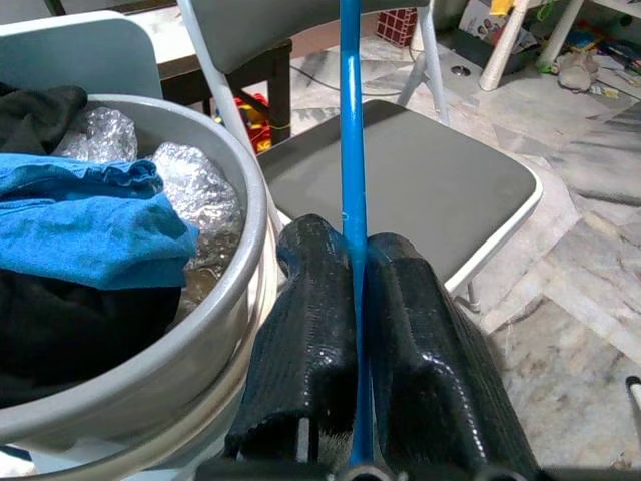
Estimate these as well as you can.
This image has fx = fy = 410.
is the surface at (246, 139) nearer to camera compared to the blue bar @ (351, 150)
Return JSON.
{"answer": false}
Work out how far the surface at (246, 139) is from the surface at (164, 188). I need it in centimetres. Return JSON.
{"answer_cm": 20}
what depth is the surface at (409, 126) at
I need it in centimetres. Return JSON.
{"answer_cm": 78}
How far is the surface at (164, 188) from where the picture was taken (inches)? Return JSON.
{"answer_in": 15}
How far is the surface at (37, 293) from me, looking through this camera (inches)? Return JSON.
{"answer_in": 9}
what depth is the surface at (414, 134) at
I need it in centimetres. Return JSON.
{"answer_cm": 76}
